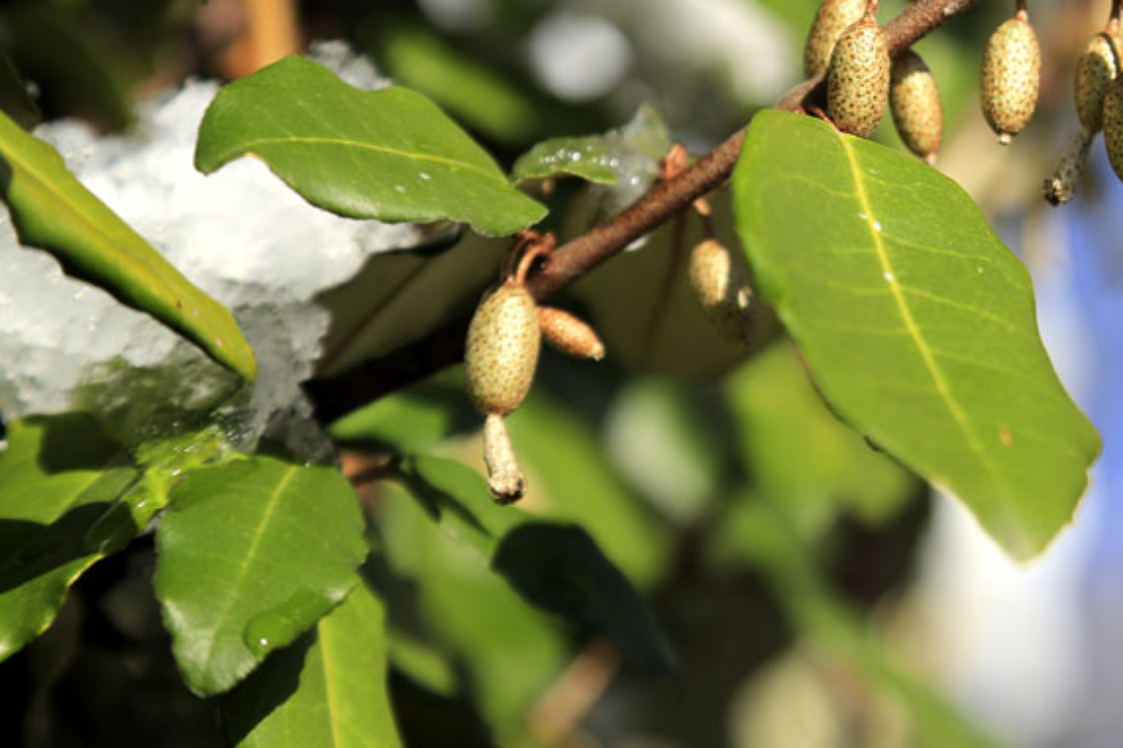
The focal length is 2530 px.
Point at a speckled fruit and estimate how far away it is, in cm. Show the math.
Location: (503, 350)
Endpoints: (493, 415), (513, 285)
Apparent size = √((513 − 493)² + (415 − 285)²) = 132 px
Physical size ≈ 1.2 cm
Distance from the camera = focal length × physical size / apparent size = 2530 × 1.2 / 132 = 23.0 cm
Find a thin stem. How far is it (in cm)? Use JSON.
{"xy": [947, 2], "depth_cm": 23.9}
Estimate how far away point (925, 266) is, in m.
0.226
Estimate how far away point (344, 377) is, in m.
0.257
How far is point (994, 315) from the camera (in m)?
0.225
